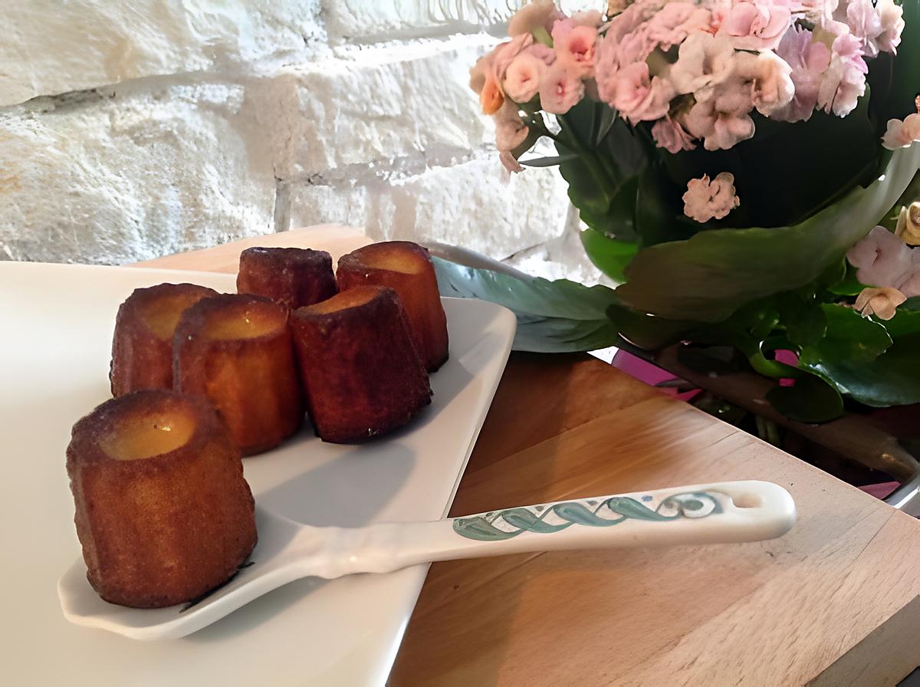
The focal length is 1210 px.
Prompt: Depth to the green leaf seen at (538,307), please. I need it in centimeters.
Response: 53.5 centimeters

